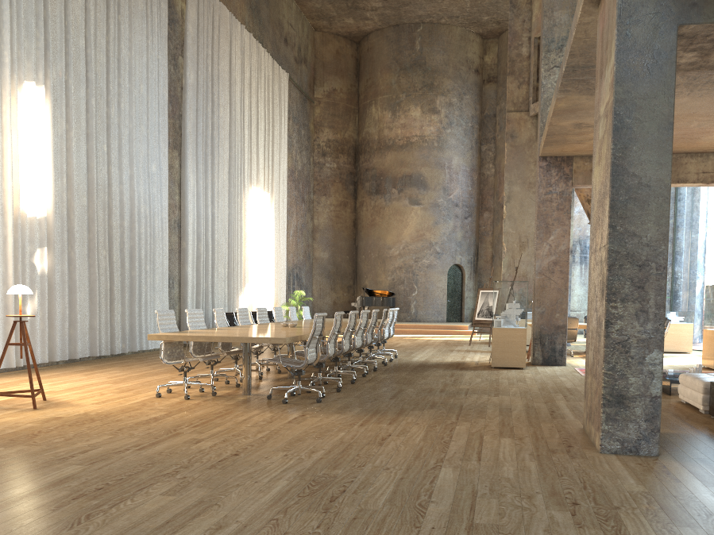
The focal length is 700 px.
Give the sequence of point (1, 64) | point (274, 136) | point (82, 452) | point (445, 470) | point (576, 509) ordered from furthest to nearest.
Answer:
point (274, 136), point (1, 64), point (82, 452), point (445, 470), point (576, 509)

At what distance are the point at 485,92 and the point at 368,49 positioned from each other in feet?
16.2

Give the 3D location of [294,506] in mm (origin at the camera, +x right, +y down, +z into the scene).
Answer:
(-358, 1356, 3850)

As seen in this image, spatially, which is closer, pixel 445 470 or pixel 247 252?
pixel 445 470

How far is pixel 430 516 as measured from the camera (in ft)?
12.1

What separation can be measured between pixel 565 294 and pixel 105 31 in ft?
31.7

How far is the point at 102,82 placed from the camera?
43.3ft

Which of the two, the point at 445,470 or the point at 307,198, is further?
the point at 307,198

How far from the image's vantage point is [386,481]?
4420mm

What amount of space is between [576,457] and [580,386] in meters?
4.69

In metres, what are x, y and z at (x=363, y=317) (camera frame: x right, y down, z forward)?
(0.10, 0.78, 10.69)

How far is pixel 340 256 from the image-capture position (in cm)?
2852

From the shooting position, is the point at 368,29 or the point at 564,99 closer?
the point at 564,99

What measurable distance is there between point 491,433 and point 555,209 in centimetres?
771

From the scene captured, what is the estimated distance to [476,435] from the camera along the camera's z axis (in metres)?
6.01

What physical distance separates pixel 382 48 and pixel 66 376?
827 inches

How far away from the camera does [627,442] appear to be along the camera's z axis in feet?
17.4

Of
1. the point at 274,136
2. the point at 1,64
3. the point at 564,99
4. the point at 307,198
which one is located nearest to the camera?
the point at 564,99

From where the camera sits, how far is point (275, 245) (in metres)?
22.8

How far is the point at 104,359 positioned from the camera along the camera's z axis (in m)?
12.9

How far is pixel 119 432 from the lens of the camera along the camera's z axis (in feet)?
19.7

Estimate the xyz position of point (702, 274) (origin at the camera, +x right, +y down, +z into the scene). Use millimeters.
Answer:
(13729, 265, 27566)

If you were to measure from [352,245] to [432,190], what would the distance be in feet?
13.8
